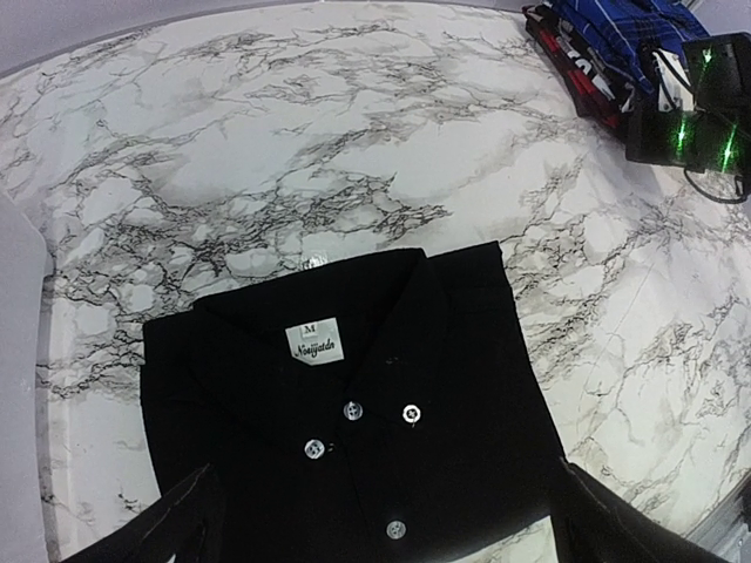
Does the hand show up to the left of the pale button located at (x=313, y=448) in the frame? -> no
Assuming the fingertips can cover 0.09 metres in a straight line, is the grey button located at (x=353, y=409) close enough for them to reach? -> no
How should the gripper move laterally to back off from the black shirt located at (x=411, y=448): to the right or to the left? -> left
